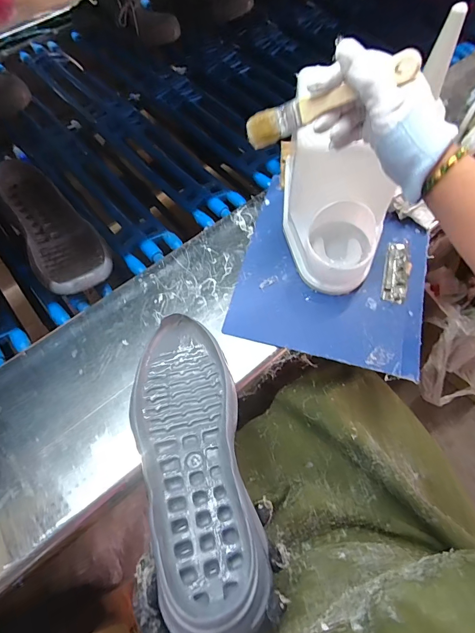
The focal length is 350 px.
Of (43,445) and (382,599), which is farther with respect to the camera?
(43,445)

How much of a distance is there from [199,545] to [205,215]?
1.606ft

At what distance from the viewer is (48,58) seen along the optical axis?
87.2 centimetres

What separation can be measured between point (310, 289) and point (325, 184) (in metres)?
0.140

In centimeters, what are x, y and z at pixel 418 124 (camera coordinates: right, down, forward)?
(14.8, -15.7, 29.0)

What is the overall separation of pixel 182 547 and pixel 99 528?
0.663 metres

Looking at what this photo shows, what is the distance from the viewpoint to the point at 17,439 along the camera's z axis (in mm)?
429

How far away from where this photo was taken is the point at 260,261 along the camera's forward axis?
52.8 cm

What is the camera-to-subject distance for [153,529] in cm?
30.3

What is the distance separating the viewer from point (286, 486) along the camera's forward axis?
18.68 inches

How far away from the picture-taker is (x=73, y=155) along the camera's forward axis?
2.271ft

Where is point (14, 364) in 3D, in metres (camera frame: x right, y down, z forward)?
(-0.298, 0.065, 0.475)

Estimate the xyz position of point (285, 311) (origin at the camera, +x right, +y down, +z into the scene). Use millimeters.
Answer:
(66, -6, 489)

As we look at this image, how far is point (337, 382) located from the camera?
1.753 feet

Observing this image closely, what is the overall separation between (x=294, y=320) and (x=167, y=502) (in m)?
0.268

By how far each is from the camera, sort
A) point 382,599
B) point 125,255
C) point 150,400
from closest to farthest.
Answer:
point 382,599 → point 150,400 → point 125,255

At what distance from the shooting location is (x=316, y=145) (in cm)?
40.7

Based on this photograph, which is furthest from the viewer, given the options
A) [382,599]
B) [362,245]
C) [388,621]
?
[362,245]

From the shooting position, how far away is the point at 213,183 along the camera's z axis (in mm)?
653

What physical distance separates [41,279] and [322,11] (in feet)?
3.325

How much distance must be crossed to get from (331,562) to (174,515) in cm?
17.7

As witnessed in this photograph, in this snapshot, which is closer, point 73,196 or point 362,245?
point 362,245

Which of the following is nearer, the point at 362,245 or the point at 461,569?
the point at 461,569
